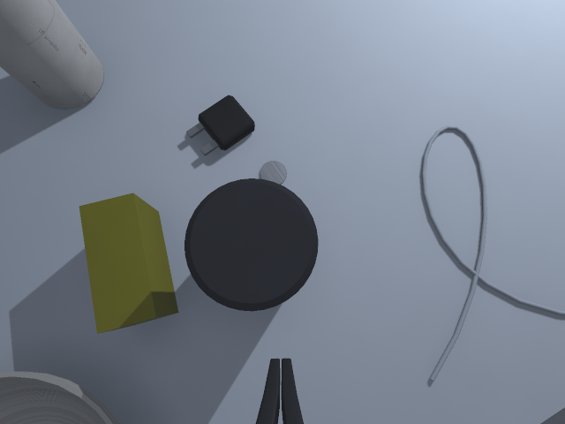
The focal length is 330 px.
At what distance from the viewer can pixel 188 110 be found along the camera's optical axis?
0.319 metres

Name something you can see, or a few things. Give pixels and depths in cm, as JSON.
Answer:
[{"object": "block", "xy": [126, 262], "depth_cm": 22.7}, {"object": "can", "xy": [251, 245], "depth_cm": 18.0}, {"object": "coin", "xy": [274, 171], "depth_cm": 30.5}, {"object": "plug", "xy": [223, 124], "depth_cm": 29.9}]

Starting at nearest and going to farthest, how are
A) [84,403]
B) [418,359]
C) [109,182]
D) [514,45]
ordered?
[84,403] → [418,359] → [109,182] → [514,45]

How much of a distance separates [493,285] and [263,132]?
24.5 centimetres

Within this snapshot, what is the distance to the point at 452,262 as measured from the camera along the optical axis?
0.293 meters

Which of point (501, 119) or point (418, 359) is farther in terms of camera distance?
point (501, 119)

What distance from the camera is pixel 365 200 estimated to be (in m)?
0.304

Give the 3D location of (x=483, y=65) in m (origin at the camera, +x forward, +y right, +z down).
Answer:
(0.343, 0.207, -0.151)

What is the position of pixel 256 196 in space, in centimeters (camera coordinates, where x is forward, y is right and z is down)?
(18.6, -1.5, -0.9)

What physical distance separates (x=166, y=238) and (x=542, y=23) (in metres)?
0.449

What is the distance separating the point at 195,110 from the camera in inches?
12.56

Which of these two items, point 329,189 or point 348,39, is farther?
point 348,39

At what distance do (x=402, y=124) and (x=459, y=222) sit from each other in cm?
10.6

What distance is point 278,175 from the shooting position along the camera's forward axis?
0.304 m

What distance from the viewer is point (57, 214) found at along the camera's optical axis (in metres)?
0.290

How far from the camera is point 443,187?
309mm

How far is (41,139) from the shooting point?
0.306 meters

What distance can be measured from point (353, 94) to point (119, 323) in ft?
0.928
